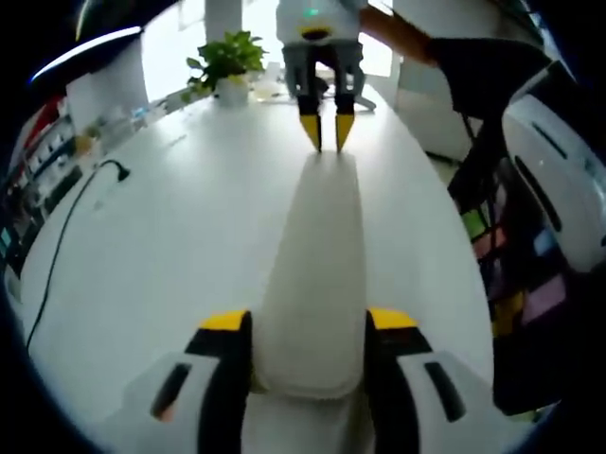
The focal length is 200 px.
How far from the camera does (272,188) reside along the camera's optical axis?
0.226 m

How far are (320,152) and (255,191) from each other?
0.299 ft

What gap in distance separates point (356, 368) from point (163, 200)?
284 mm

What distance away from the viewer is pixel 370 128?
1.311 feet

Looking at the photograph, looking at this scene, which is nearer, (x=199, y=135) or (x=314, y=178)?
(x=314, y=178)

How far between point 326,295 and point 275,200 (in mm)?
132

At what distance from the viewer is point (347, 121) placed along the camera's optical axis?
0.192 meters

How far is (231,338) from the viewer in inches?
3.00

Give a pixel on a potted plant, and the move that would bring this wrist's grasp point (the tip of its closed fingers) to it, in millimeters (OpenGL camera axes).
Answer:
(230, 66), offset (-341, 748, -486)

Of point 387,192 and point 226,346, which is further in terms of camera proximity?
point 387,192

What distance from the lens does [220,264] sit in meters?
0.152

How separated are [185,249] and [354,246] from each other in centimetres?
15.3

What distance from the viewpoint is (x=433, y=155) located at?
2002 millimetres

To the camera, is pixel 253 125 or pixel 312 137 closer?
pixel 312 137

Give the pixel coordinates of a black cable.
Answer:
(62,235)

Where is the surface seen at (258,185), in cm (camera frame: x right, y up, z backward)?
(-6.0, 4.8, -23.1)

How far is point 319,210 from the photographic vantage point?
0.152 metres

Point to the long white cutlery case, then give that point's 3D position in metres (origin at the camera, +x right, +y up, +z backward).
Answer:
(317, 284), at (0.005, -0.033, -0.109)

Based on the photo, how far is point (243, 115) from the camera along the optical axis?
50.9 centimetres

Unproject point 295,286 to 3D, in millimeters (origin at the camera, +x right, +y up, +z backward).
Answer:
(-7, -34, -109)
